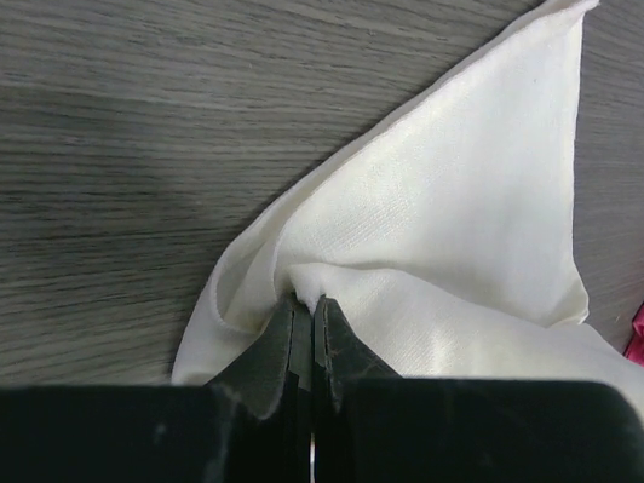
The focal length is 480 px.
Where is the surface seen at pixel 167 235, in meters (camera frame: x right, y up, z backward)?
(-0.040, 0.002, -0.123)

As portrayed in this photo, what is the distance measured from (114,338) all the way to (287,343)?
2.15 inches

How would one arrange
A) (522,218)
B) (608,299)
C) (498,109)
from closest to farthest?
1. (498,109)
2. (522,218)
3. (608,299)

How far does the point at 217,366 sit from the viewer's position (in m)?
0.15

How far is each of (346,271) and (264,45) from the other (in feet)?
0.25

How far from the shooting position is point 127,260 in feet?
0.39

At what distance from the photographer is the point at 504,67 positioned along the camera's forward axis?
0.581 ft

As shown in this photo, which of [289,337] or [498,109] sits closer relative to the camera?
[289,337]

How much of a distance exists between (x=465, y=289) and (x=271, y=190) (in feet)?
0.39

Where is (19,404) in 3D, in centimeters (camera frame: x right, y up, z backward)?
(-2.1, -1.1, -3.2)

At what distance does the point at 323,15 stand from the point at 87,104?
0.07 meters

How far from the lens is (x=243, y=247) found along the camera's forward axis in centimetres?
13.9

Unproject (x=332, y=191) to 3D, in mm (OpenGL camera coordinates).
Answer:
(3, 16, -150)

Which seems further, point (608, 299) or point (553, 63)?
point (608, 299)

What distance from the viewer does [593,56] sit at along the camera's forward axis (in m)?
0.22

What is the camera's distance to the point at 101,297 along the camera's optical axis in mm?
118

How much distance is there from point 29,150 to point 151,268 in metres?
0.04

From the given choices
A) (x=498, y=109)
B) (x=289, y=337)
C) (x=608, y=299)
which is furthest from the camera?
(x=608, y=299)

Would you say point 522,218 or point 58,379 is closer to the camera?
point 58,379

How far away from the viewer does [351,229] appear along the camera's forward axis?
0.16m

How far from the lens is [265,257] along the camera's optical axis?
0.464ft

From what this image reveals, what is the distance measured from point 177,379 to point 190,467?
0.393 ft

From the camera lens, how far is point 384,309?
17.2cm
